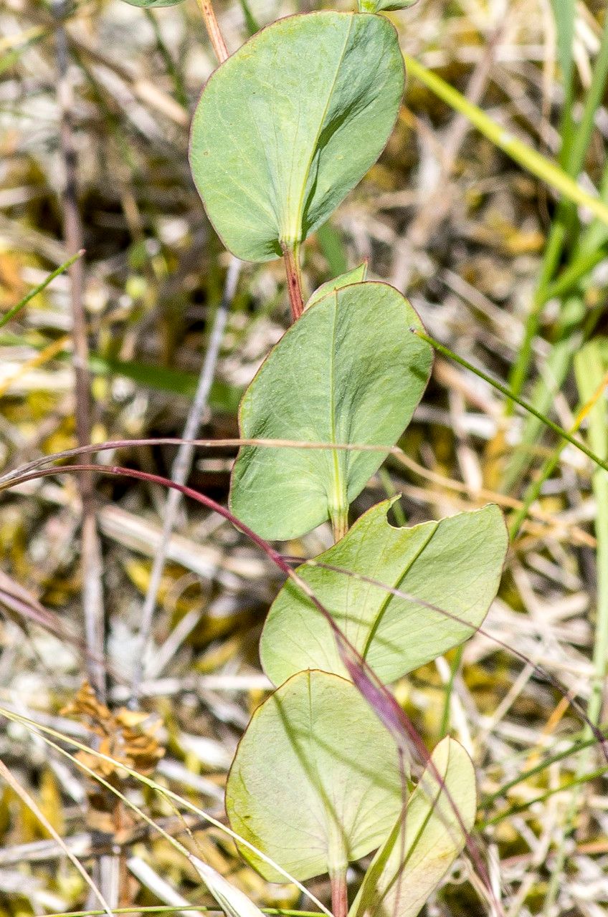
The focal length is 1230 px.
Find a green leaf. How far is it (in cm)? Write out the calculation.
Position in the image: (330, 406)
Opposite edges: (258, 533), (393, 288)
Size in the image = √((393 - 258)² + (533 - 288)²) = 280 px
Actual size ≈ 2.5 cm
Distance = focal length · actual size / size in the image = 1230 · 2.5 / 280 = 11.0 cm
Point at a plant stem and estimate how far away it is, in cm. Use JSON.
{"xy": [294, 279], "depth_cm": 11.4}
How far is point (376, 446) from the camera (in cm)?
11.0
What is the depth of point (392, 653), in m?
0.113
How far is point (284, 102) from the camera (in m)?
0.107
